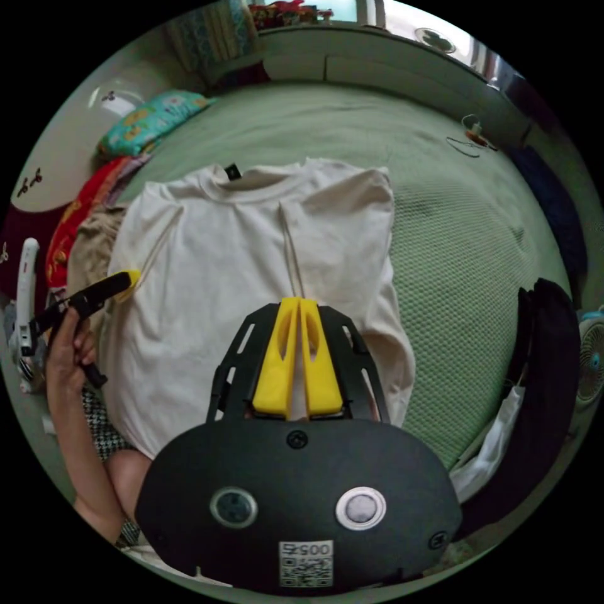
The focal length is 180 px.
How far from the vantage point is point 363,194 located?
0.197 m

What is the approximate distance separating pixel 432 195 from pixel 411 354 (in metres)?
0.271

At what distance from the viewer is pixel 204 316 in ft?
0.654

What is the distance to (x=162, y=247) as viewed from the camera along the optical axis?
0.739 feet

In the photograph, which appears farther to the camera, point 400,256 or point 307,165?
point 307,165

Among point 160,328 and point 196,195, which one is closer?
point 160,328

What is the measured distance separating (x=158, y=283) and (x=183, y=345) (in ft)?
0.361

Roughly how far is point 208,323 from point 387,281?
21.8 cm

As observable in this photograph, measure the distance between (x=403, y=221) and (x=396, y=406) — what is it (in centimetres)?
24.0

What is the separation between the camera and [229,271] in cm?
20.9

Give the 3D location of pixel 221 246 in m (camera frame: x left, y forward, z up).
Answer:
(0.112, 0.217, 0.083)

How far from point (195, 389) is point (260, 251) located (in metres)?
0.196

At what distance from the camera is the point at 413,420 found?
15.5 cm

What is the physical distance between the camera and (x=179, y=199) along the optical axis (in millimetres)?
243

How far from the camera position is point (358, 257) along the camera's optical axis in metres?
0.200

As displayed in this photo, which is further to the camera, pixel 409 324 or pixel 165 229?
pixel 165 229

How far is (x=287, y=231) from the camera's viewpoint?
0.706ft

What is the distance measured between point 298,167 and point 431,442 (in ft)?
1.477

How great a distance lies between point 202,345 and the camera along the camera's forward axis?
0.193m

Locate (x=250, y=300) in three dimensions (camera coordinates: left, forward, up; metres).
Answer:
(0.062, 0.200, 0.008)

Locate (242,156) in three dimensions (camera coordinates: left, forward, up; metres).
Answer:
(0.124, 0.265, 0.301)
